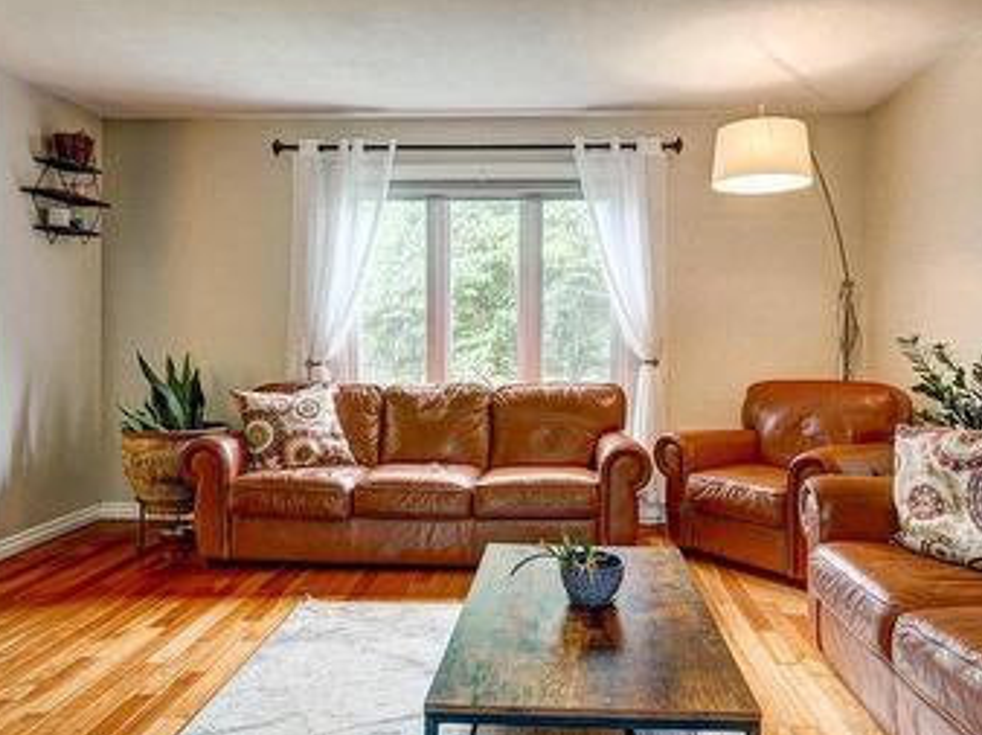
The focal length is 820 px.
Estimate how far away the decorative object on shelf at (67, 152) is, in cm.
445.1
